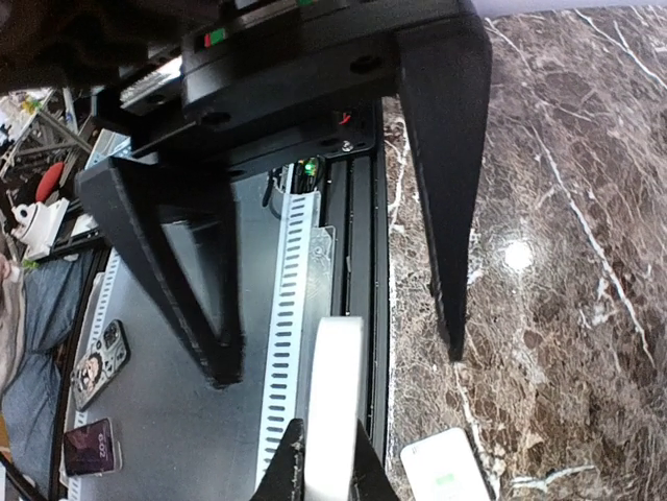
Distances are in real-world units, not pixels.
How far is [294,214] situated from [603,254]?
1.112 feet

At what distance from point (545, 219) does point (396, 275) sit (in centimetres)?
15.8

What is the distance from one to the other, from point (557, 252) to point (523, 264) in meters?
0.036

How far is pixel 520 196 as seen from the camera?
318 millimetres

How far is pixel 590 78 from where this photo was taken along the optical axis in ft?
1.090

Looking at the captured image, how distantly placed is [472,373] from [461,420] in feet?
0.134

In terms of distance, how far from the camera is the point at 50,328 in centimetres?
70.0

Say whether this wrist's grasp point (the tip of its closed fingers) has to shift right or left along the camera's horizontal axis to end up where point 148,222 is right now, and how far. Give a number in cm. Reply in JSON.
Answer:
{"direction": "left", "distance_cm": 5.1}

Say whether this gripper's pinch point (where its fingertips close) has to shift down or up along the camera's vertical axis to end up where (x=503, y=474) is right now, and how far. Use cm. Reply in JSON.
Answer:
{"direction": "down", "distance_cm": 12.6}

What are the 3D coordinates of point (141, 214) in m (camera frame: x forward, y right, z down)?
(0.091, -0.051, -0.010)

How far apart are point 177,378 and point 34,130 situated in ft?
9.900

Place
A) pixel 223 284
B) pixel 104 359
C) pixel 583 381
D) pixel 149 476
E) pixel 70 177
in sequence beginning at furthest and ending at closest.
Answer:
pixel 70 177 → pixel 104 359 → pixel 149 476 → pixel 583 381 → pixel 223 284

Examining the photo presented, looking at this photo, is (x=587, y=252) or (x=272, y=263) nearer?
(x=587, y=252)

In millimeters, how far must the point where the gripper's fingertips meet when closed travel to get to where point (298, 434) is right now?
15

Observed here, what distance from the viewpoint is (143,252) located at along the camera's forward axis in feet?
0.301

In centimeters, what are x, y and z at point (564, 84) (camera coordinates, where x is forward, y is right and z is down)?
(34.6, 30.3, -21.1)

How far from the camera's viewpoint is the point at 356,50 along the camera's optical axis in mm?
71

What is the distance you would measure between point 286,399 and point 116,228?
11.06 inches

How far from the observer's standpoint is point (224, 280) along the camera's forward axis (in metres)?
0.125

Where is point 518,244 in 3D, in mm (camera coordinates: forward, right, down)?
(300, 182, -6)

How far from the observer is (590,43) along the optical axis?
1.156 feet

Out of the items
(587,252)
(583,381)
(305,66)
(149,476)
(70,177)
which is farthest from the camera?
(70,177)

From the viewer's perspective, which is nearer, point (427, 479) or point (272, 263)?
point (427, 479)

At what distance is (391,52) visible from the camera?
0.239 feet

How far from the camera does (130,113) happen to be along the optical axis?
0.098 m

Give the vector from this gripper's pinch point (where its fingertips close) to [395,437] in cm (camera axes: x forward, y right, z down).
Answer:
(18.0, 6.1, 10.8)

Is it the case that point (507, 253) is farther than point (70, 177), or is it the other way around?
point (70, 177)
